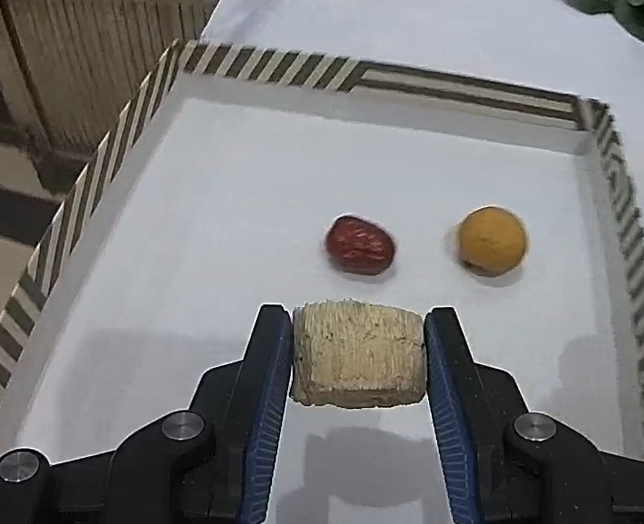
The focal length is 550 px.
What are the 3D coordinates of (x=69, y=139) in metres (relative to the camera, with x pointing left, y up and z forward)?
(0.579, 0.262, 1.135)

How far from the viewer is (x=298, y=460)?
0.177 metres

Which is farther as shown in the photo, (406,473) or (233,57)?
(233,57)

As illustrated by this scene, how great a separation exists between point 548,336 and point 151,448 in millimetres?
170

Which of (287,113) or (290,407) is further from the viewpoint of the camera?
(287,113)

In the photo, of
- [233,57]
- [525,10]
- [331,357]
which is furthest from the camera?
[525,10]

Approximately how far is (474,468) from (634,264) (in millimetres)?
154

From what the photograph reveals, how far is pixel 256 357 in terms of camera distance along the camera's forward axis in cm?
10.1

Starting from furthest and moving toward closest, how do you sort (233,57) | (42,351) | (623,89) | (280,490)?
(623,89) → (233,57) → (42,351) → (280,490)

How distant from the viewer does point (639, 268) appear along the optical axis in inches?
7.33

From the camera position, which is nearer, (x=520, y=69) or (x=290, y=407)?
(x=290, y=407)

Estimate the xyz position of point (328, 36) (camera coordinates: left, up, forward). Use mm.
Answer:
(-3, 140, 322)

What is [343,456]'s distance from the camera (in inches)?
7.01

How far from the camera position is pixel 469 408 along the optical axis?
0.287 feet

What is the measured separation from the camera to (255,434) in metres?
0.084

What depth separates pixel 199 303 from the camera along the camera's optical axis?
0.211m

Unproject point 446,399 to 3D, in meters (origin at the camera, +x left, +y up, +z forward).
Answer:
(-0.022, -0.025, 0.094)

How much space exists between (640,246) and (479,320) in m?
0.071

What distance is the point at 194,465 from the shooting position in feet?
0.257

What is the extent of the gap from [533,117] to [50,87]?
3.455 ft

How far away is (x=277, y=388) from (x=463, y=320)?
0.125m

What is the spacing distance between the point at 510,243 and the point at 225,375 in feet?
0.469

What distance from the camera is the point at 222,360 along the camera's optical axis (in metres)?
0.198
